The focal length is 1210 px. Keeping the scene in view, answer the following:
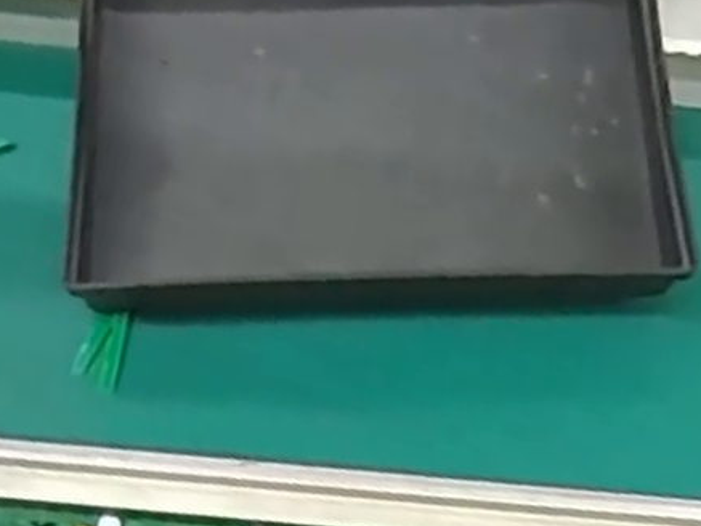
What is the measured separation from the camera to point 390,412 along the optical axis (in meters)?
0.467

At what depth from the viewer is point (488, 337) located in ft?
1.558

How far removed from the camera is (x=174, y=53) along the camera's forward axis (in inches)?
19.06

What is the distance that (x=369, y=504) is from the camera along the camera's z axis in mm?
425

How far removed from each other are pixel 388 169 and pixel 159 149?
0.090m

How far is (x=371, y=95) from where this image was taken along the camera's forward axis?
0.488 m

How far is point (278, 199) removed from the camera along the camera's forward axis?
471 mm

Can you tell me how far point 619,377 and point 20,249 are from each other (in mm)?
244

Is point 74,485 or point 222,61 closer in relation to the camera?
point 74,485

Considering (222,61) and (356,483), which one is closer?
(356,483)

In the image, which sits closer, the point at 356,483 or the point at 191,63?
the point at 356,483

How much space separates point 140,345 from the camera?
0.445m

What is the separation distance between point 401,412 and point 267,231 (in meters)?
0.087

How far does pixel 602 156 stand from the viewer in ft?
1.569

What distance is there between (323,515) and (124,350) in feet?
0.311

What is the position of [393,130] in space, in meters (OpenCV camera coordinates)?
(0.017, -0.053, 0.484)

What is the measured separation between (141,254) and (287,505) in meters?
0.109

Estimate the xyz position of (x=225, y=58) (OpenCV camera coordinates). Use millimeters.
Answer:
(-50, -83, 486)

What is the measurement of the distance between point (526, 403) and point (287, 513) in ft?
0.365

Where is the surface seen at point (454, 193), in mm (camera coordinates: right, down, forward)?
(41, -28, 475)

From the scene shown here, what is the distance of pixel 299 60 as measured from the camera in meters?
0.490
